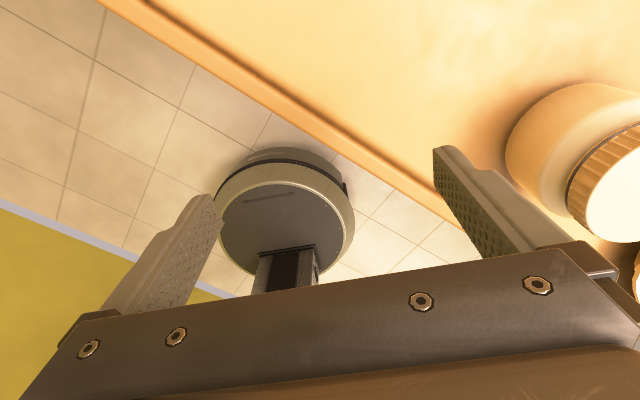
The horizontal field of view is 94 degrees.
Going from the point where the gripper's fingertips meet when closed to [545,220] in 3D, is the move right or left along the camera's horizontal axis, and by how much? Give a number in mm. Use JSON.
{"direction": "right", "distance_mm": 63}

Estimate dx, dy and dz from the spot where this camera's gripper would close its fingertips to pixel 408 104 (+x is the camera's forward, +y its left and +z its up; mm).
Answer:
(65, -64, 63)

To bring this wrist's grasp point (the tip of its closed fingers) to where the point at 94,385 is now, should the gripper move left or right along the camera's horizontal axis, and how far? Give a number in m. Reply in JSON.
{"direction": "left", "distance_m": 0.043}

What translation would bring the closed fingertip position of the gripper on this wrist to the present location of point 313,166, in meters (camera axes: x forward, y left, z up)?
(0.902, 0.023, 0.111)

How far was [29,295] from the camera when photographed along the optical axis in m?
1.194

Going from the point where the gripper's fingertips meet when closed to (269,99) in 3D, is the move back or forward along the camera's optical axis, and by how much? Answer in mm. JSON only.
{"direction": "forward", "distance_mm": 64}

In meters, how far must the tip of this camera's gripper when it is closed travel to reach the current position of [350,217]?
0.979

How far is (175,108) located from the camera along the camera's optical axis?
1127 mm

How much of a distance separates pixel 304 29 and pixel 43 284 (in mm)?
1614

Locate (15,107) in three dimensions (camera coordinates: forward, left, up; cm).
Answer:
(112.9, 113.9, 34.6)

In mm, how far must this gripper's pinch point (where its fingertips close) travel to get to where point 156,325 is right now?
99

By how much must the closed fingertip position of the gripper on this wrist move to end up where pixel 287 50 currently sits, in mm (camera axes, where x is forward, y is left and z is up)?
(47, 22, 93)

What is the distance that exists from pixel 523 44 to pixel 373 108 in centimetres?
10.3

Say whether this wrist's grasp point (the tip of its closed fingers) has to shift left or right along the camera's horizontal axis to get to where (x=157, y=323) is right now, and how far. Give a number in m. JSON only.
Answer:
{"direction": "left", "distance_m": 0.037}

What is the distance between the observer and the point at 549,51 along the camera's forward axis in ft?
0.653

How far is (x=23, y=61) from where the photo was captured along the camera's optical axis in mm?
1045

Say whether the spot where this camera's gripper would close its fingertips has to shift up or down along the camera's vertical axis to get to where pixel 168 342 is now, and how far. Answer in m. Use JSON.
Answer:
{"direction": "down", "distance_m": 0.035}

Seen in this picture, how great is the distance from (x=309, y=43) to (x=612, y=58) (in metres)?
0.202

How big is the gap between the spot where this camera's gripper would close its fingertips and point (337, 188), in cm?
92.5

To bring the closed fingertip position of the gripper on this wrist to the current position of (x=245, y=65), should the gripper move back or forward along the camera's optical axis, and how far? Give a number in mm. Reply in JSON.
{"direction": "forward", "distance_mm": 57}
